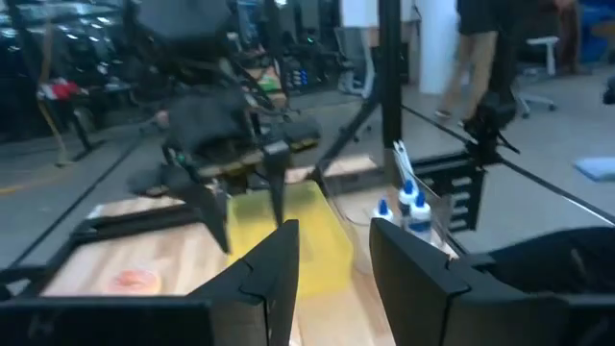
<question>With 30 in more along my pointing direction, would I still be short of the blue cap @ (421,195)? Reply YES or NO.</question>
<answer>NO</answer>
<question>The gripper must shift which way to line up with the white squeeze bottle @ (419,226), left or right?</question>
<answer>right</answer>
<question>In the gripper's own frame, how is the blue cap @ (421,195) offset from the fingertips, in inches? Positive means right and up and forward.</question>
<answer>(6.2, -5.3, 13.3)</answer>
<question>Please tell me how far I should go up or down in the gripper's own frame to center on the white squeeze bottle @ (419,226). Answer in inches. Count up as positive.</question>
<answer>-7.0</answer>
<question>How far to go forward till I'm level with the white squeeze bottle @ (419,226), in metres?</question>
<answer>0.324</answer>
